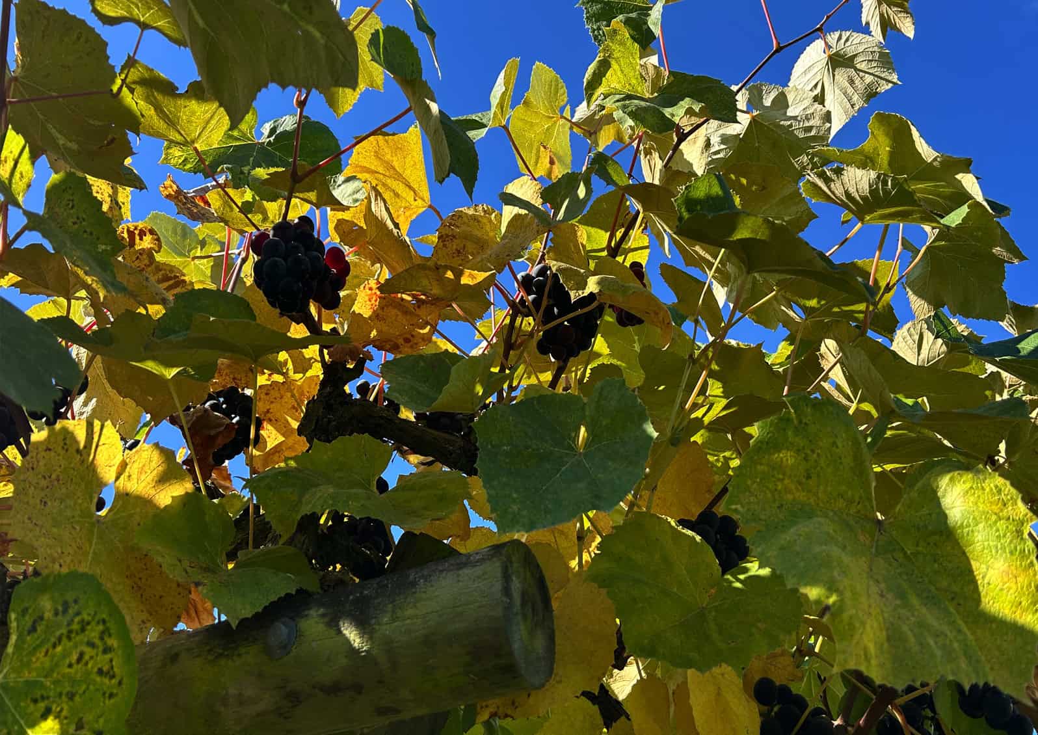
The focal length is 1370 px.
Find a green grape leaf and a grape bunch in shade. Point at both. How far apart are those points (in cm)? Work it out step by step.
Green grape leaf: at (353, 486), depth ≈ 91.9 cm
Grape bunch in shade: at (296, 268), depth ≈ 101.0 cm
Difference across the image ≈ 16.2 cm
Depth difference = 101.0 − 91.9 = 9.1 cm
Distance = √(difference across the image² + depth difference²) = √(16.2² + 9.1²) = 18.6 cm
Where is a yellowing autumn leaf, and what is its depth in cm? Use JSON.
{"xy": [110, 533], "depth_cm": 90.2}
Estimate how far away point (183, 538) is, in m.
0.87
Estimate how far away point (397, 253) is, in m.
1.11
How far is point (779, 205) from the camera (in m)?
1.06
